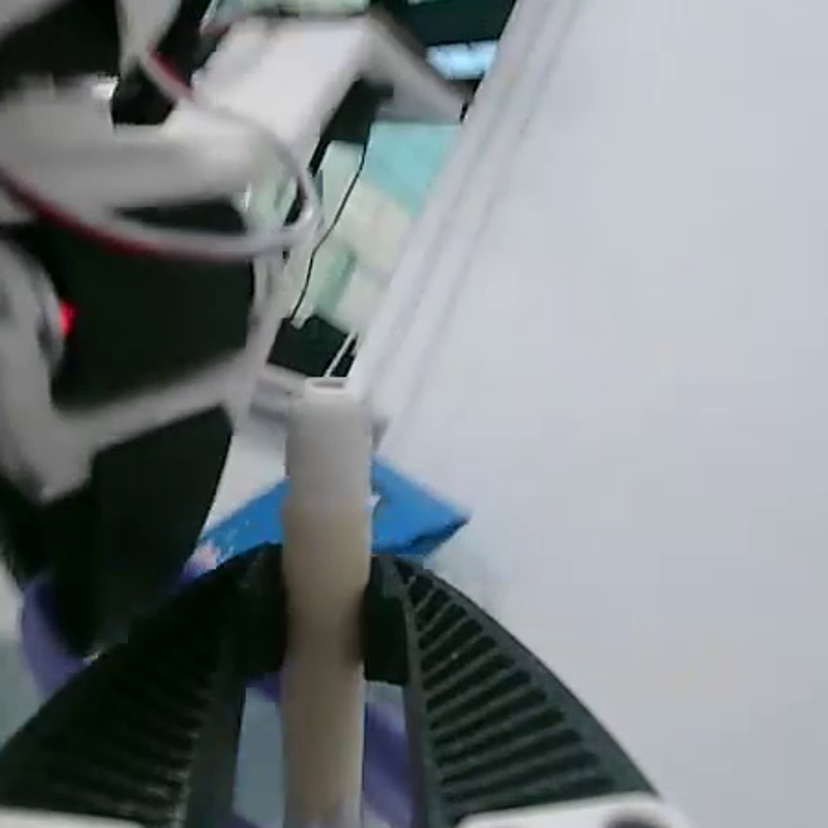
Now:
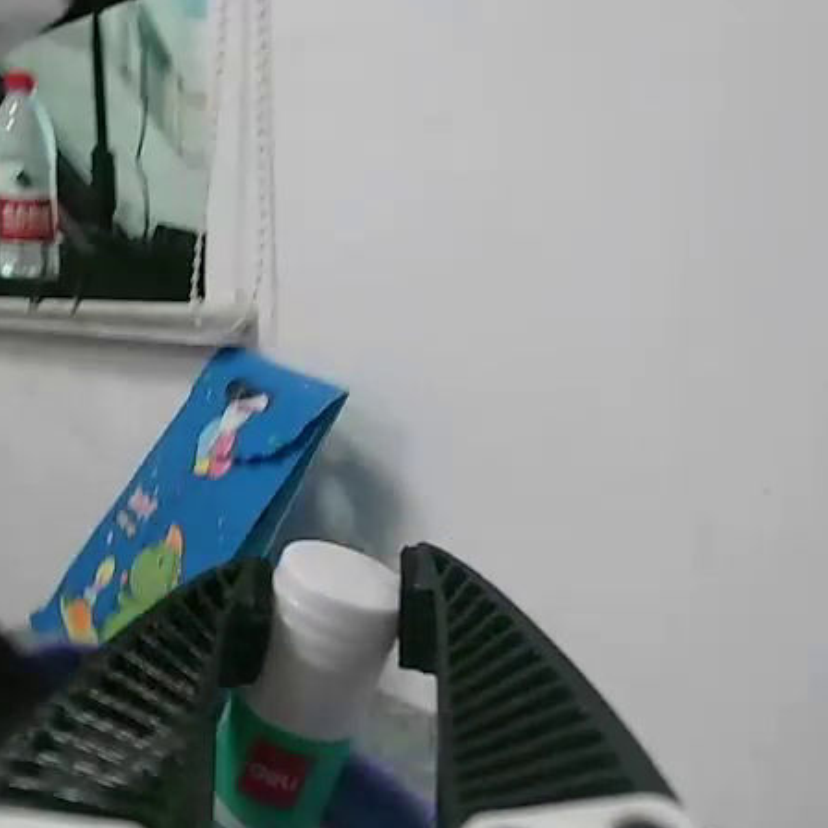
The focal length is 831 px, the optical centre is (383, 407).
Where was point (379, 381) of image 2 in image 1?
[492, 522]
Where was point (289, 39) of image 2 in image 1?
[514, 195]
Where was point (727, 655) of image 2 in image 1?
out of view
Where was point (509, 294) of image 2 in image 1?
[663, 487]
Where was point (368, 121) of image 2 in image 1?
[568, 286]
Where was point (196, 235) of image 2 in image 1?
[347, 336]
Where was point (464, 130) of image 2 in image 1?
[665, 323]
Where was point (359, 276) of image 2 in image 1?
[508, 420]
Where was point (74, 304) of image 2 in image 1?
hidden
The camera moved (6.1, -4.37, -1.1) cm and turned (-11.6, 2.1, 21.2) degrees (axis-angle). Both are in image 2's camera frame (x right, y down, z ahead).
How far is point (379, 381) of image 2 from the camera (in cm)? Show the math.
In image 1: (492, 522)
Lens distortion: small
With the camera's turn undone = (492, 522) rotated by (11.6, -2.1, -21.2) degrees = (465, 315)
Shift in x = 465 − 379 = 86 px
Pixels from centre = 465 − 383 = 82 px
Depth = (focal length × move right − pixels from centre × move ahead) ÷ shift = (831 × 6.1 − 82 × (-1.1)) ÷ 86 = (5069.1 − (-90.2)) ÷ 86 = 5159.3 ÷ 86 = 60.0 cm
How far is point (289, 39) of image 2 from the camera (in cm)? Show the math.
In image 1: (514, 195)
Lens distortion: small
With the camera's turn undone = (514, 195) rotated by (11.6, -2.1, -21.2) degrees = (368, -23)
Shift in x = 368 − 289 = 79 px
Pixels from centre = 368 − 383 = -15 px
Depth = (focal length × move right − pixels from centre × move ahead) ÷ shift = (831 × 6.1 − (-15) × (-1.1)) ÷ 79 = (5069.1 − 16.5) ÷ 79 = 5052.6 ÷ 79 = 64.0 cm
